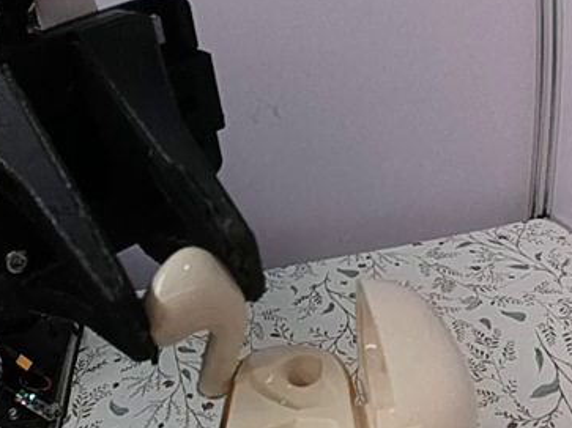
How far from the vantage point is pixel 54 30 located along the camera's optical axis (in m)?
0.13

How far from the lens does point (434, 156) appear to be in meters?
0.79

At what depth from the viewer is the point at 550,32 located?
736 millimetres

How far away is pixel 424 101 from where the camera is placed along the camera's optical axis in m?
0.76

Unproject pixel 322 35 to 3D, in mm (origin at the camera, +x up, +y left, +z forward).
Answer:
(240, -49, 694)

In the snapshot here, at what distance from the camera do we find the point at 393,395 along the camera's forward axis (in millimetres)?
74

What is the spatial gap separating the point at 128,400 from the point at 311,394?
46.7 centimetres

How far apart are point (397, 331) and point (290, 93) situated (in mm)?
658

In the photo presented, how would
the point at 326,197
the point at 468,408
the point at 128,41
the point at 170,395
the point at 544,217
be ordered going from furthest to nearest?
the point at 544,217 > the point at 326,197 > the point at 170,395 > the point at 128,41 > the point at 468,408

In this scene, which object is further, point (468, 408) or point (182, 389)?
point (182, 389)

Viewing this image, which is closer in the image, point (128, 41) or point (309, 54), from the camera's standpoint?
point (128, 41)

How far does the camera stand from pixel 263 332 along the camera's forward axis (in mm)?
594

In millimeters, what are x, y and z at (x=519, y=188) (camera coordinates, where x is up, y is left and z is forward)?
(44, -393, 849)

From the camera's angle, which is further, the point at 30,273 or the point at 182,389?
the point at 182,389

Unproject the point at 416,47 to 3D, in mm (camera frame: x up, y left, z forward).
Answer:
(237, -187, 727)

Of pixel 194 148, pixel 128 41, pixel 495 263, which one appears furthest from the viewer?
pixel 495 263

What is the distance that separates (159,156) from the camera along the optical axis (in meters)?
0.10

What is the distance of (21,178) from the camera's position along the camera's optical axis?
89 millimetres

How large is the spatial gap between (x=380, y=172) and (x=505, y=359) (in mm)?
362

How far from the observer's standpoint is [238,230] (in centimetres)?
8.7

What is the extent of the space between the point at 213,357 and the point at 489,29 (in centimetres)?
77.7

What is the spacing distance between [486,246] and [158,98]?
0.71 meters

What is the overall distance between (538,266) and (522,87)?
11.77 inches
